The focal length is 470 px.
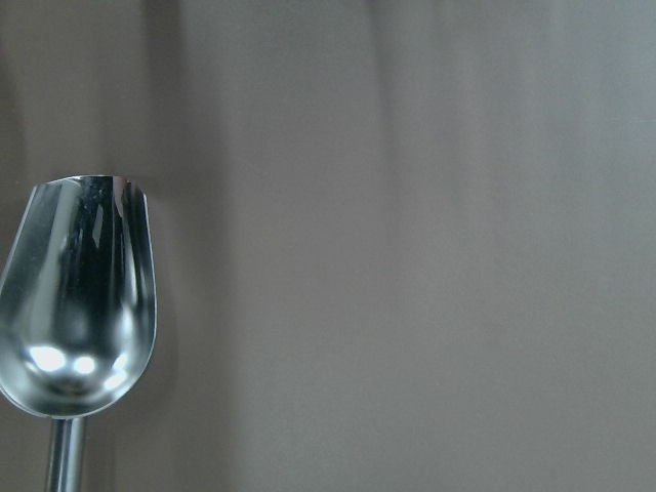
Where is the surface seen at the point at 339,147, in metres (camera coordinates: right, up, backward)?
(0.007, 0.065, -0.315)

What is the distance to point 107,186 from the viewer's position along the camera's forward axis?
0.967 ft

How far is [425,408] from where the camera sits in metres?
0.324

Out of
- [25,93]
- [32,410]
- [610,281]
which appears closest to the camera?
[32,410]

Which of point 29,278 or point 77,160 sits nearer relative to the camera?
point 29,278

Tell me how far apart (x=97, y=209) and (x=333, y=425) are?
20.7 centimetres

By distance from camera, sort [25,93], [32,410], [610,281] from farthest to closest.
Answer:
[610,281] > [25,93] > [32,410]

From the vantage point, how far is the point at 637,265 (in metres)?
0.327

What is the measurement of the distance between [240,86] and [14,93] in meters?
0.145

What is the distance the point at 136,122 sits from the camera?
308 millimetres

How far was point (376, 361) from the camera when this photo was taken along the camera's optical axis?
0.321 metres

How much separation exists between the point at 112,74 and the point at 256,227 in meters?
0.135

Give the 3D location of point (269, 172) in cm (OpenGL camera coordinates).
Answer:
(-4.0, 4.7, -31.3)

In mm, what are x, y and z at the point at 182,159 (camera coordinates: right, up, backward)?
(-96, 56, -311)

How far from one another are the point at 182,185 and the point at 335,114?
111 millimetres

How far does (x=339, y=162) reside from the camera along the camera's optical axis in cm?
31.5

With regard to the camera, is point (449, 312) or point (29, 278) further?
point (449, 312)

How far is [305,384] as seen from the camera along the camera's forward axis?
32.0 cm

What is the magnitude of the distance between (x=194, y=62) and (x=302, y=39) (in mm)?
72

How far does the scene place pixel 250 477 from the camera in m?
0.320

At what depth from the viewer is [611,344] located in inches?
12.92

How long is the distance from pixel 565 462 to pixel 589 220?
6.67 inches
